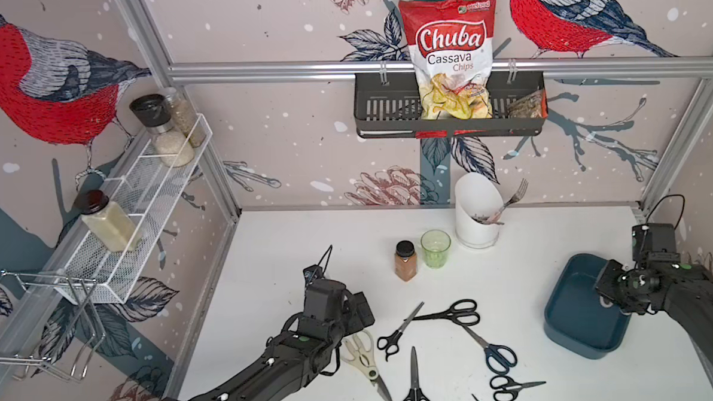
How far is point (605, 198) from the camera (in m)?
1.261
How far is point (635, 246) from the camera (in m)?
0.730
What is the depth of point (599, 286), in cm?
80.6
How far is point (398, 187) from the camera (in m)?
1.235
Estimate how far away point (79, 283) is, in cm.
61.5
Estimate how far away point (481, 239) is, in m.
1.115
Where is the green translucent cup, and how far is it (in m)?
(435, 244), 1.090 m
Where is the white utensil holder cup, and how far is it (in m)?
(478, 201), 1.078 m
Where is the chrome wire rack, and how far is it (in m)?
(57, 327), 0.699 m
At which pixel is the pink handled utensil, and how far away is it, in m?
(521, 191), 1.051 m
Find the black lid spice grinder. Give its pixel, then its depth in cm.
(154, 112), 78.7 cm
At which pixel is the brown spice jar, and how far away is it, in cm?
(406, 255), 100.6 cm
